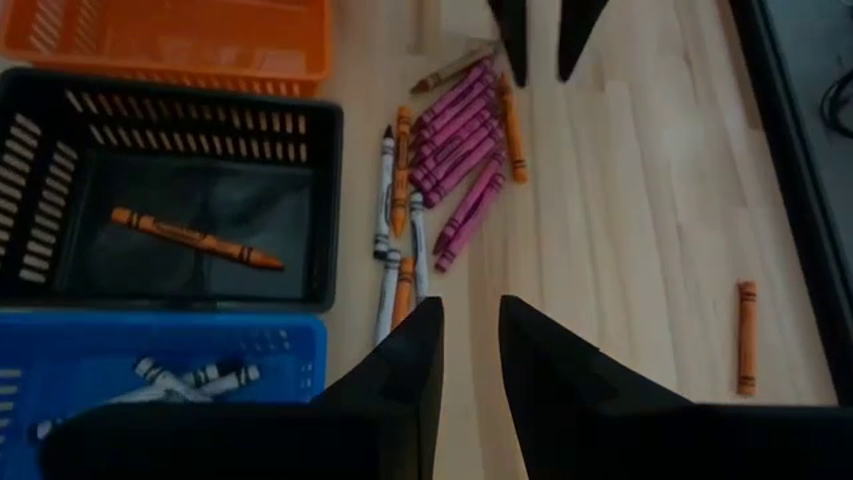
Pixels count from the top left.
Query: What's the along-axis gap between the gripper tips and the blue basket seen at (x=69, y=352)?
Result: 7.7 cm
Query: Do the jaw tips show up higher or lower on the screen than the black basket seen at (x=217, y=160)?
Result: Lower
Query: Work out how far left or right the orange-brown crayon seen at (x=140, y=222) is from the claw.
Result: 16.7 cm left
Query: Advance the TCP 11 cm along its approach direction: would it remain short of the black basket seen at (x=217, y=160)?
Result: Yes
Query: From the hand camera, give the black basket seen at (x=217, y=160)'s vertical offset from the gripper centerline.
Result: 1.1 cm up
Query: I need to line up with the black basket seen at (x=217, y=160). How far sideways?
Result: 13.8 cm left
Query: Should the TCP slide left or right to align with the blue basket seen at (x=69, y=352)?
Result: Left
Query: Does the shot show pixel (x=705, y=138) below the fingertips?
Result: No
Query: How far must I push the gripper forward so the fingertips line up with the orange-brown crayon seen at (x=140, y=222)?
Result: 12.4 cm
